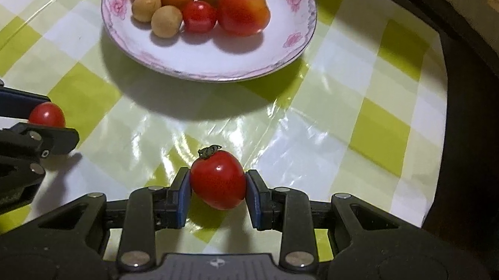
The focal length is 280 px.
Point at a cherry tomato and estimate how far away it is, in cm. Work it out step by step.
Pixel: (218, 181)
Edge pixels: (203, 200), (234, 157)
Apparent size = √((234 − 203)² + (200 − 157)²) = 53 px
Physical size ≈ 2.6 cm
Depth = focal length × physical size ÷ apparent size = 280 × 2.6 ÷ 53 = 13.7 cm
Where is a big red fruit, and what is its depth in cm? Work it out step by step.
Pixel: (243, 14)
Edge pixels: (217, 19), (266, 2)
Apparent size = √((266 − 217)² + (19 − 2)²) = 52 px
Physical size ≈ 4.0 cm
Depth = focal length × physical size ÷ apparent size = 280 × 4.0 ÷ 52 = 21.5 cm
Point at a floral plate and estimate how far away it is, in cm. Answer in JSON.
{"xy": [213, 56], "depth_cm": 21.6}
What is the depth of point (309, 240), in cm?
6.5
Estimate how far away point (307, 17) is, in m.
0.215
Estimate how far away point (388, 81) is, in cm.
22.9
